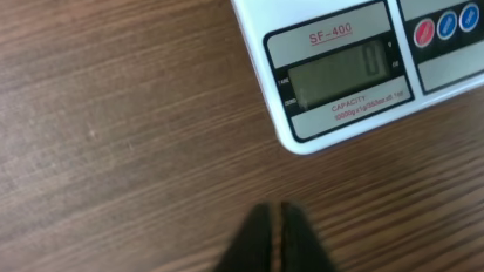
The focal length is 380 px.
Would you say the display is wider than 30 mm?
No.
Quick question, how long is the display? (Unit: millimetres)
51
